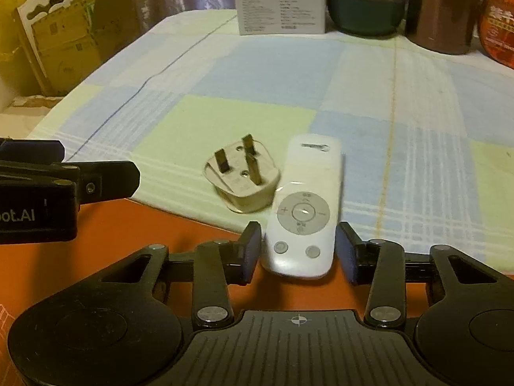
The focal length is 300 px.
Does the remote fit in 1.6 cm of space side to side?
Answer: no
